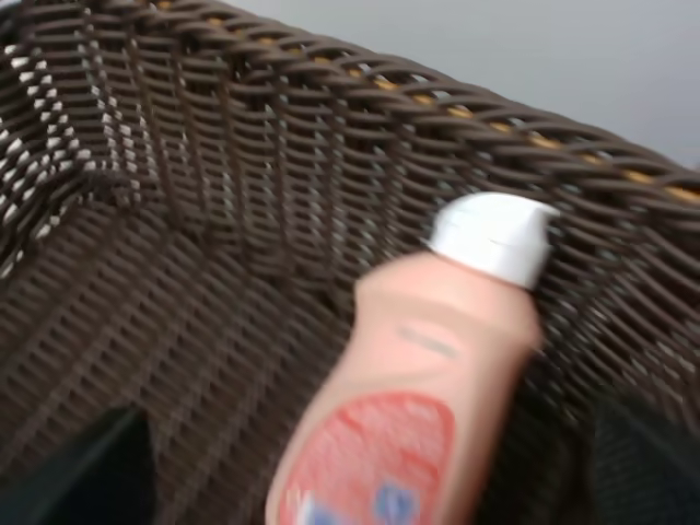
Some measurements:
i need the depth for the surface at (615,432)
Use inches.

4.0 in.

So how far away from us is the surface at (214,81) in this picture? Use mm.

226 mm.

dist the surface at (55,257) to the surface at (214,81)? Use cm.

12.3 cm.

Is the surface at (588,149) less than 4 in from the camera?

No.

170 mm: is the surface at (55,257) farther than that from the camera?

Yes.

